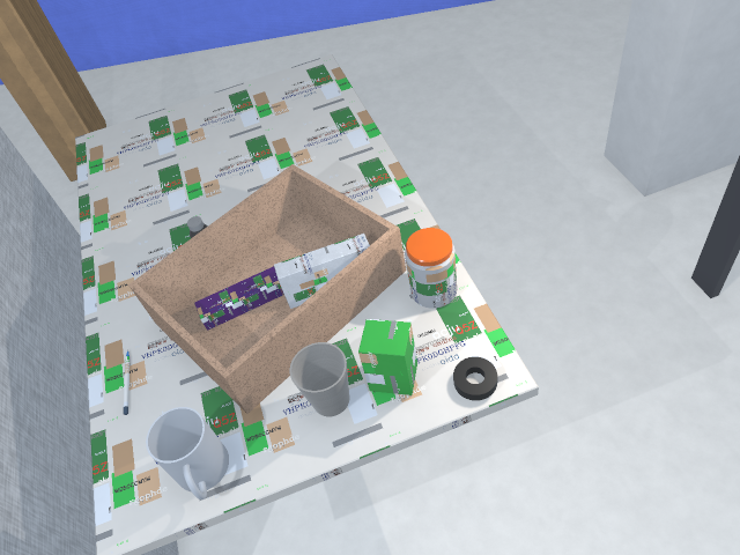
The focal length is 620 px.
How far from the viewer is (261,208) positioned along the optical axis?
1.26 m

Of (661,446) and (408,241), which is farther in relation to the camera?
(661,446)

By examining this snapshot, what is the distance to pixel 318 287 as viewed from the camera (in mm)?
1167

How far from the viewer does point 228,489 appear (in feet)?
3.21

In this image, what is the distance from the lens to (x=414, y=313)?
114.0 cm

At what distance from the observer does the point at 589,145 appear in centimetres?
256.4

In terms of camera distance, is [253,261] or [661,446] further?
[661,446]

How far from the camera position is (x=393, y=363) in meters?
0.96

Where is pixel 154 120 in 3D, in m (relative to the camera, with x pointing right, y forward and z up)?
(-0.576, 1.665, 0.418)

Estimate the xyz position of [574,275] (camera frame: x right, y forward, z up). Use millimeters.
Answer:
(706, 2156, 6)

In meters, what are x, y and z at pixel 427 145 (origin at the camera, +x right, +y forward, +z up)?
(0.249, 2.713, 0.576)

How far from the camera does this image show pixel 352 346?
1115mm

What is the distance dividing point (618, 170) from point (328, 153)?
4.770 feet

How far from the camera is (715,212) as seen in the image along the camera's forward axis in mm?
2244

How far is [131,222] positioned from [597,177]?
1779mm

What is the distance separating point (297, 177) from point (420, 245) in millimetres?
343

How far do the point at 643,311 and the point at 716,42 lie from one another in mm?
852

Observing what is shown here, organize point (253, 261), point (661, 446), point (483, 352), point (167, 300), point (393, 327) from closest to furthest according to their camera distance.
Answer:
point (393, 327), point (483, 352), point (167, 300), point (253, 261), point (661, 446)

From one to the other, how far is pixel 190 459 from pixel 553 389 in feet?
4.23

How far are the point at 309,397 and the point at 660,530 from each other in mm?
1155

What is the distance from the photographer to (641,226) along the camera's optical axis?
88.70 inches

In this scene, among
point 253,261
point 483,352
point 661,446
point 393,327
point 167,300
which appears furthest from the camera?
point 661,446

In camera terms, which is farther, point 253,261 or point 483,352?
point 253,261
